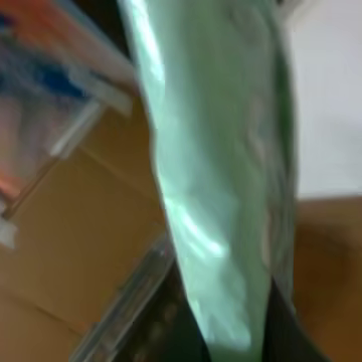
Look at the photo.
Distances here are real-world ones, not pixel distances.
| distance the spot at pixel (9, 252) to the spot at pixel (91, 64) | 0.536 metres. |
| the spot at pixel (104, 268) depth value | 0.893 metres. |
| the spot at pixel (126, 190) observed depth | 0.920 metres. |
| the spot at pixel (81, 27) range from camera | 0.952 metres. |
